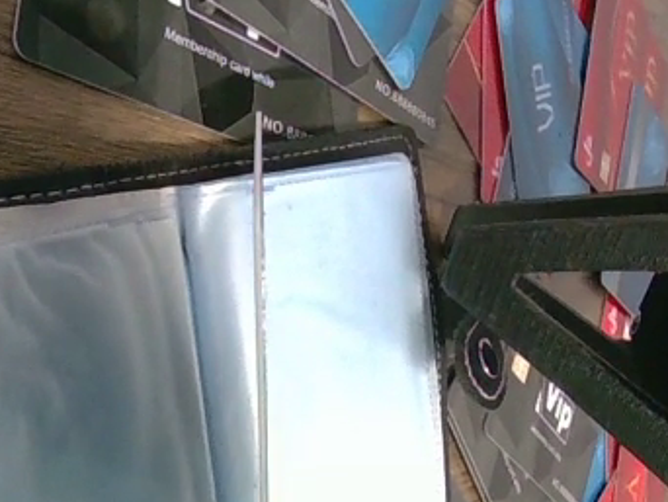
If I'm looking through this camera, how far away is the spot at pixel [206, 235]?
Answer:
Around 139 millimetres.
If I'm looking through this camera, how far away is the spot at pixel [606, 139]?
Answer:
Around 295 millimetres.
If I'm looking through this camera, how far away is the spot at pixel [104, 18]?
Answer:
Around 129 millimetres.
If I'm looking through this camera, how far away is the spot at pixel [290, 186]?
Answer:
Around 157 millimetres.
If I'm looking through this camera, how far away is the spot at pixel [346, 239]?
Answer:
Around 167 millimetres.
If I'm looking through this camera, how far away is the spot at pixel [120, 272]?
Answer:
Around 126 millimetres.
